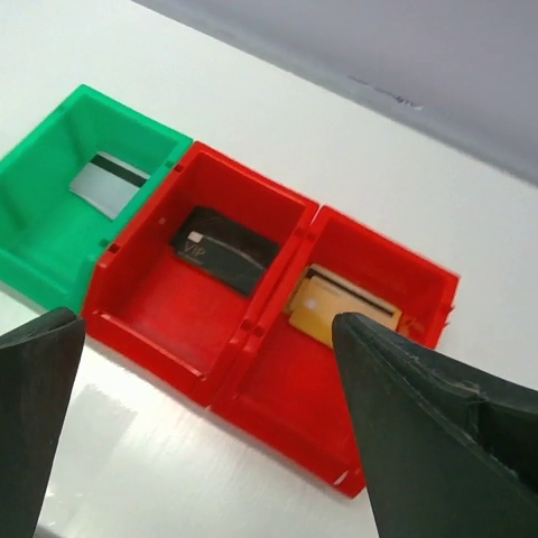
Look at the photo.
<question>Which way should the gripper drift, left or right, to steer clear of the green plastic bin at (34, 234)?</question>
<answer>right</answer>
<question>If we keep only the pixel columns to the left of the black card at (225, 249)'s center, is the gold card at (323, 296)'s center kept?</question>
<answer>no</answer>
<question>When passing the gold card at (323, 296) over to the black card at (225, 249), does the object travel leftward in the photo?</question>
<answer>yes</answer>
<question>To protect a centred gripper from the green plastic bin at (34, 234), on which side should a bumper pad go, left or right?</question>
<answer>left</answer>
